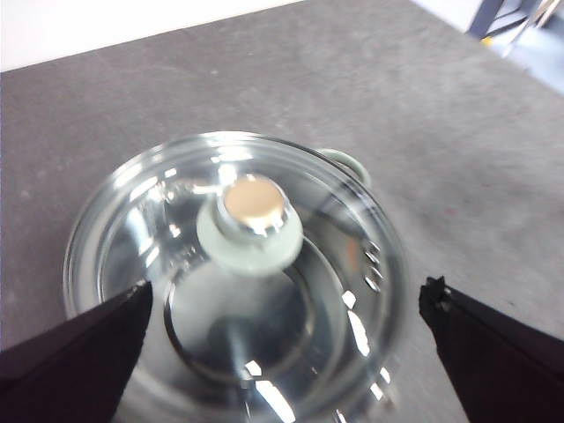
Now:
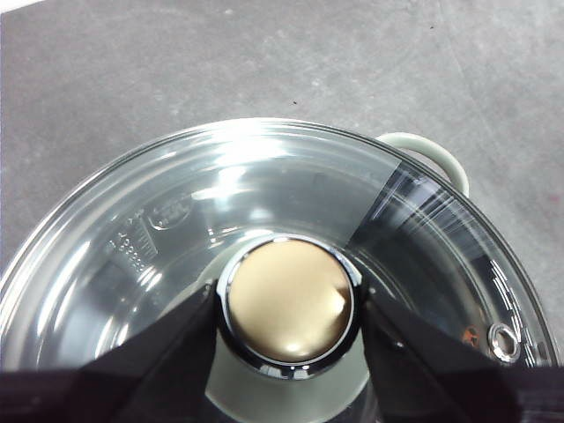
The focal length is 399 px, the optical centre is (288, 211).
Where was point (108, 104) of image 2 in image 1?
[122, 132]
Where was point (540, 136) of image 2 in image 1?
[441, 168]
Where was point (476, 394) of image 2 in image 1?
on the gripper
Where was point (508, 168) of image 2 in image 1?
[416, 189]
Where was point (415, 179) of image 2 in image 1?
[334, 174]
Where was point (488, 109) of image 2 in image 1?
[405, 149]
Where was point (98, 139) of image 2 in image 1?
[114, 156]
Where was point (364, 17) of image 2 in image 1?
[317, 81]
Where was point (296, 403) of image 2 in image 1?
[257, 255]
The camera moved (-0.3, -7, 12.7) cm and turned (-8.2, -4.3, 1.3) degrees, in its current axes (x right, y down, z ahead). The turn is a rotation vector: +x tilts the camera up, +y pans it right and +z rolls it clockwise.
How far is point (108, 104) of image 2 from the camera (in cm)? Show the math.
In image 1: (122, 132)
Lens distortion: small
Corrected for the turn = (122, 132) rotated by (8.2, 4.3, -1.3) degrees = (148, 77)
Disparity in x = 148 − 108 = 40 px
Pixels from centre = 148 − 288 = -140 px
Depth = (focal length × move right − pixels from centre × move ahead) / disparity = (399 × (-0.3) − (-140) × 12.7) / 40 = (-119.7 − (-1778)) / 40 = 1658.3 / 40 = 41.5 cm
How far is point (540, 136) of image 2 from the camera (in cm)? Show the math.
In image 1: (441, 168)
Lens distortion: small
Corrected for the turn = (441, 168) rotated by (8.2, 4.3, -1.3) degrees = (480, 102)
Disparity in x = 480 − 540 = -60 px
Pixels from centre = 480 − 288 = 192 px
Depth = (focal length × move right − pixels from centre × move ahead) / disparity = (399 × (-0.3) − 192 × 12.7) / (-60) = (-119.7 − 2438.4) / (-60) = -2558.1 / (-60) = 42.6 cm
